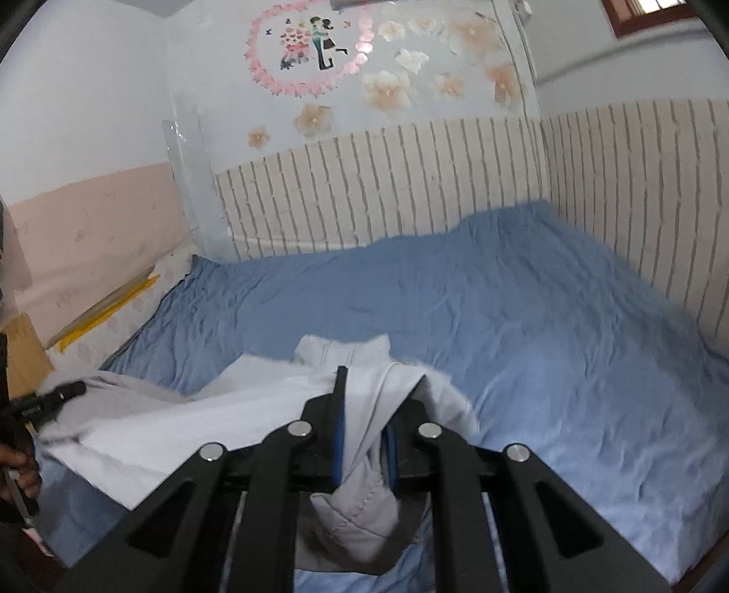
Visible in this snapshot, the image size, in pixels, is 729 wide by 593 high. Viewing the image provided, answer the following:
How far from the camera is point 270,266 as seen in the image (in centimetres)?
145.5

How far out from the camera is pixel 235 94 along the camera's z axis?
1.208 meters

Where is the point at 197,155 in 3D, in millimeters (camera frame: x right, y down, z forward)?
(-979, -831, 1364)

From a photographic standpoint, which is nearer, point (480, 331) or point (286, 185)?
point (480, 331)

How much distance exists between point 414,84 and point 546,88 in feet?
2.184

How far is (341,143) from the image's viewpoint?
4.303 ft

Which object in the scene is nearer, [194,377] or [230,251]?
[194,377]

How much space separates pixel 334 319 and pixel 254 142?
1.129 metres

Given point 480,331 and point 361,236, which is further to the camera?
point 361,236

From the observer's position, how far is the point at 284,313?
963mm

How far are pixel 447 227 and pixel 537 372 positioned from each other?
1129 mm

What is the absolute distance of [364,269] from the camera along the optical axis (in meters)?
1.190

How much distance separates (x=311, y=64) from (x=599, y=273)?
155.9cm

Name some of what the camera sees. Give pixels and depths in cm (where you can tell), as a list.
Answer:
- blue sheet (551, 318): 63.2 cm
- yellow strip (103, 315)

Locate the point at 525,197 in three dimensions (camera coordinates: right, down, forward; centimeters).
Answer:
(84.3, -52.2, 130.5)

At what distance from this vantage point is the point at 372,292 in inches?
38.80

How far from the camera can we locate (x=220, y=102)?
4.040ft

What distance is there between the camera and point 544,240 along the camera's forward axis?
3.117 ft
